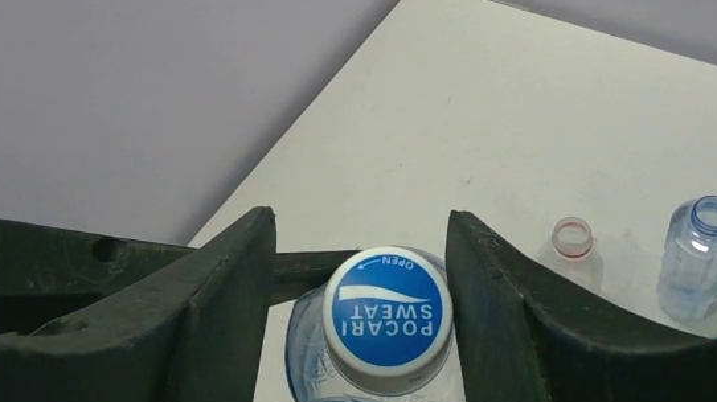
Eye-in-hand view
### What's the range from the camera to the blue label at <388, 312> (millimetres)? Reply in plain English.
Looking through the camera, the blue label at <388, 312> is about 126mm away.

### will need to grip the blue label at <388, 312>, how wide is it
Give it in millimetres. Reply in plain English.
The estimated width of the blue label at <388, 312> is 24mm.

